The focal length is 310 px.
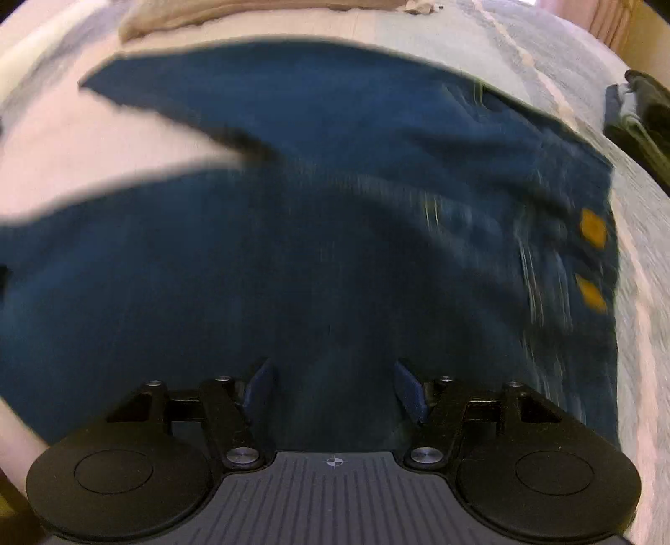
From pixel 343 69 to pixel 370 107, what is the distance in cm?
9.8

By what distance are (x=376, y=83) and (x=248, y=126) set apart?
0.476 ft

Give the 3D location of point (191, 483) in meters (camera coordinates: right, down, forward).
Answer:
(-0.027, 0.036, 0.045)

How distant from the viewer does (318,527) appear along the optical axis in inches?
1.56

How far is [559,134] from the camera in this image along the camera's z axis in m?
0.243

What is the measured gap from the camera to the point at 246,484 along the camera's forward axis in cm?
4.8

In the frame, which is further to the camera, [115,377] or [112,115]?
[112,115]

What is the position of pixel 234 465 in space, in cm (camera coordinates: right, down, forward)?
(-2.1, 3.6, 5.4)

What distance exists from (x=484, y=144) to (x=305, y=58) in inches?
9.87

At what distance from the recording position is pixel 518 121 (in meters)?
0.246

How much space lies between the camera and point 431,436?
0.063 metres

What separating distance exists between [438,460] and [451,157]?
0.219 meters

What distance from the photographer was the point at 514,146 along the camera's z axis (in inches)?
8.67

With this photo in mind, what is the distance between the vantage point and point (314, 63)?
0.299m

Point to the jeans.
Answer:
(292, 251)

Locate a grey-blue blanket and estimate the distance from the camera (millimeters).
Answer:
(502, 55), 353 millimeters

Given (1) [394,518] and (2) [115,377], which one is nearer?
(1) [394,518]

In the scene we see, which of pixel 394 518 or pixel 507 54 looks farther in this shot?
pixel 507 54

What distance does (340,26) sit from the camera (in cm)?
37.7
